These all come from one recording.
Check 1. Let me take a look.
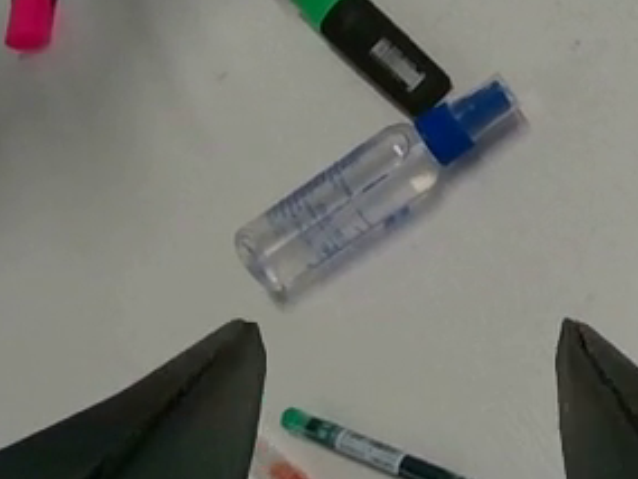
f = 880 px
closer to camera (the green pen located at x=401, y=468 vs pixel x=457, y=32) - the green pen located at x=401, y=468
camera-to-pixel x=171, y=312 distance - 16.6 inches
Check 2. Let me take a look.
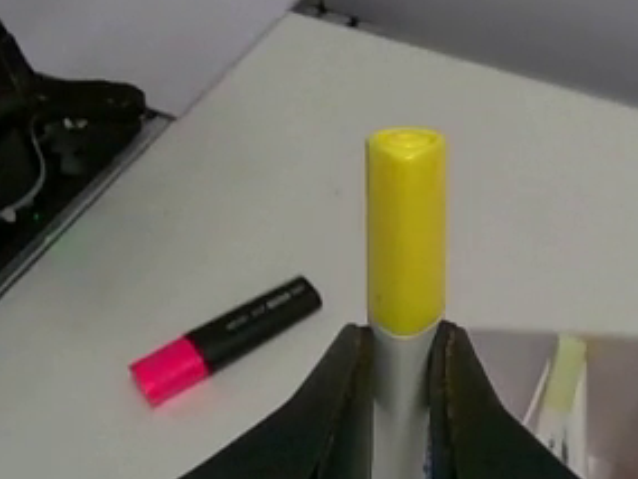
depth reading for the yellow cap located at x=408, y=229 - 5.1 inches
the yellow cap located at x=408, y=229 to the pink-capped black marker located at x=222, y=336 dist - 13.9 inches
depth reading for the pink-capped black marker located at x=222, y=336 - 18.6 inches
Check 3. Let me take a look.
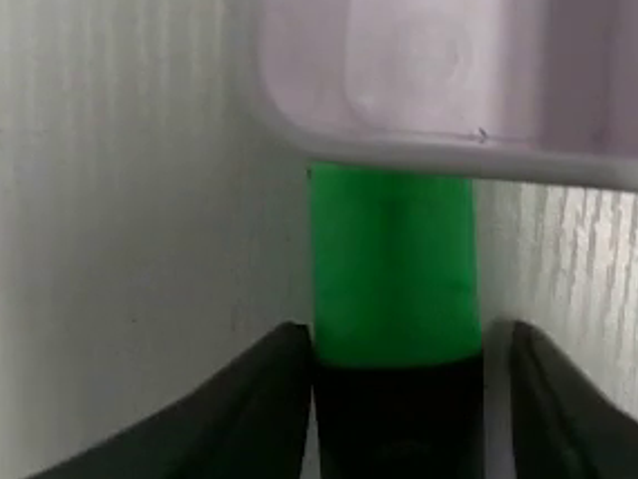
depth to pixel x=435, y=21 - 5.6 inches
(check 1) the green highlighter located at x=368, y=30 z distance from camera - 15.8 inches
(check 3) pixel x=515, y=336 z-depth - 5.4 inches
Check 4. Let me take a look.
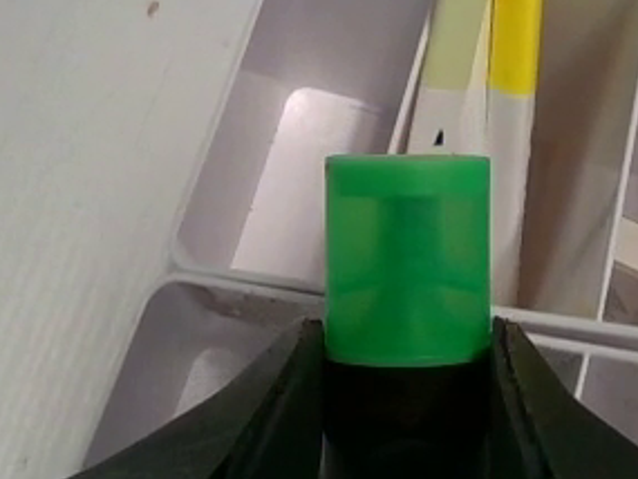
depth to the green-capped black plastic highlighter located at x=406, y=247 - 5.2 inches
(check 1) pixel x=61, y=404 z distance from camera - 17.2 inches
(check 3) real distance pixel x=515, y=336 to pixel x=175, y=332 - 2.3 inches
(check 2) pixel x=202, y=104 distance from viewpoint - 24.5 inches
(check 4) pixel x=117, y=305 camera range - 11.3 inches
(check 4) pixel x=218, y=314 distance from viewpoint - 9.1 inches
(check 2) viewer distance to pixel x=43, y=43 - 26.8 inches
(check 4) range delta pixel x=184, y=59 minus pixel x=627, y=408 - 5.3 inches
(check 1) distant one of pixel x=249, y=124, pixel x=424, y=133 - pixel x=249, y=124
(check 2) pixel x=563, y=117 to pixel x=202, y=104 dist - 9.7 inches
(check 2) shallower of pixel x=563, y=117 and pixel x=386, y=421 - pixel x=386, y=421
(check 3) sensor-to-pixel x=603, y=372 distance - 5.7 inches
